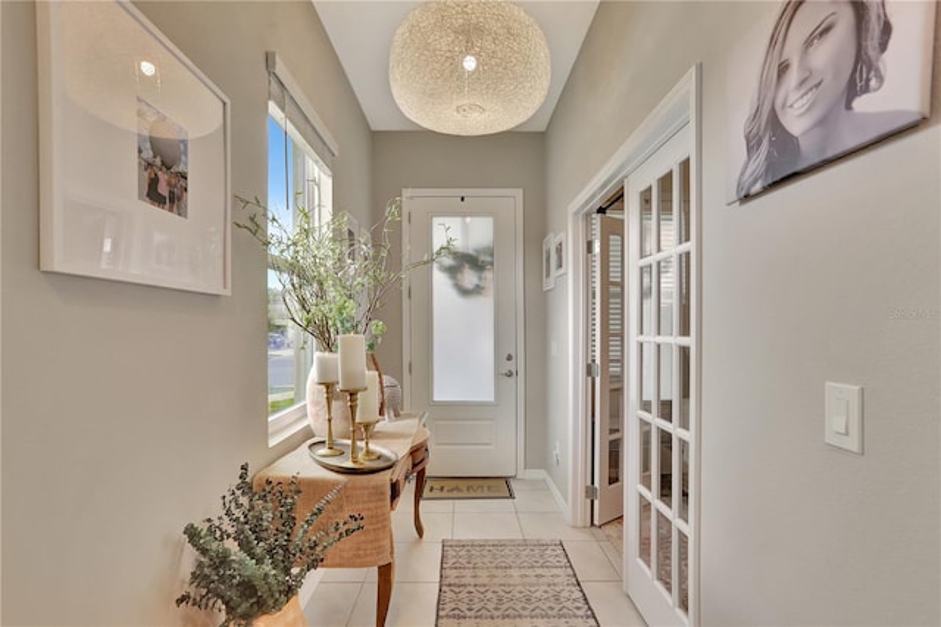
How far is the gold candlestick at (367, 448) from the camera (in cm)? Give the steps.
Edge pixels: (367, 422), (371, 461)
True span ≈ 14.6 cm
Apparent span = √((371 - 367)² + (461 - 422)²) = 39 px
Focal length ≈ 450 px
Distance from the camera = focal length × true span / apparent span = 450 × 14.6 / 39 = 168.5 cm
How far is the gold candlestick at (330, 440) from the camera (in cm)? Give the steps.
Edge pixels: (329, 382), (329, 457)
True span ≈ 28.4 cm
Apparent span = 457 - 382 = 75 px
Distance from the camera = focal length × true span / apparent span = 450 × 28.4 / 75 = 170.4 cm
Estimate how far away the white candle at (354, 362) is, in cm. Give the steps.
Edge pixels: (351, 333), (353, 391)
True span ≈ 19.3 cm
Apparent span = √((353 - 351)² + (391 - 333)²) = 58 px
Distance from the camera = focal length × true span / apparent span = 450 × 19.3 / 58 = 149.7 cm
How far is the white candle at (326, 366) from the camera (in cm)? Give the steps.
Edge pixels: (326, 351), (326, 384)
True span ≈ 12.0 cm
Apparent span = 384 - 351 = 33 px
Distance from the camera = focal length × true span / apparent span = 450 × 12.0 / 33 = 163.6 cm
